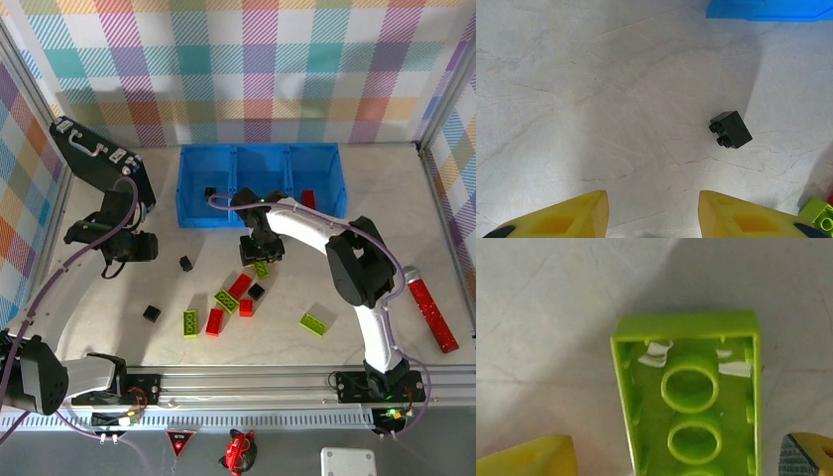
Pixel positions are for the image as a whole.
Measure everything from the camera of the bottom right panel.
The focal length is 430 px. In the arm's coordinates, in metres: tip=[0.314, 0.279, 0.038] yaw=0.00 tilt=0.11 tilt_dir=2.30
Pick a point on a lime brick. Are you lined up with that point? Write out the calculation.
Lime brick: pixel (693, 442)
Spot straight below the gripper: (681, 427)
Offset right in the picture ≈ 0.003 m
Offset up in the picture ≈ -0.005 m
Picture right, in the arm's axes = (cos(yaw), sin(yaw)) = (cos(0.00), sin(0.00)) = (1.000, 0.000)
Picture up, in the arm's axes = (-sin(yaw), cos(yaw)) = (0.000, 1.000)
Move = offset right × picture right + offset up × picture up = 0.003 × (1.000, 0.000) + (-0.005) × (0.000, 1.000) = (0.003, -0.005) m
New position = tip + move = (0.314, 0.279) + (0.003, -0.005) = (0.317, 0.274) m
Length of the move = √(0.003² + (-0.005)²) = 0.006 m
Lined up (within 0.02 m)? 0.006 < 0.02, so yes
